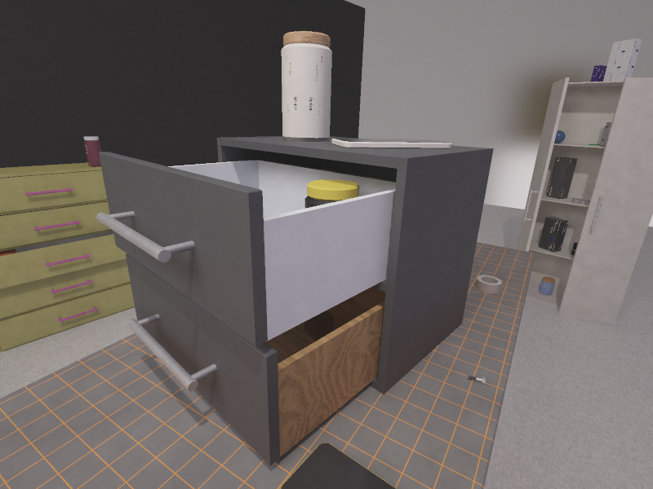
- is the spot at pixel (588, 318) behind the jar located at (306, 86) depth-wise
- yes
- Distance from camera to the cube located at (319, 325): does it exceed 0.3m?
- yes
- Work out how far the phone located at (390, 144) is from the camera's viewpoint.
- around 0.463m
